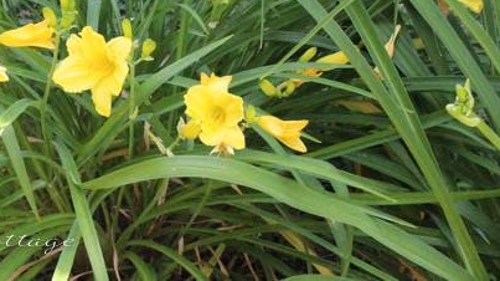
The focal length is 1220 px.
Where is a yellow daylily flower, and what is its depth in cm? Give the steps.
Location: (94, 67)
Edges: (96, 32), (97, 112)
Size in the image = √((97 − 96)² + (112 − 32)²) = 80 px
Actual size ≈ 6.6 cm
Distance from the camera = focal length × actual size ÷ size in the image = 1220 × 6.6 ÷ 80 = 100.7 cm
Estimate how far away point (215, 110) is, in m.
1.002
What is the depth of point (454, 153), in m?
1.200
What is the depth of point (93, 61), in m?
1.015
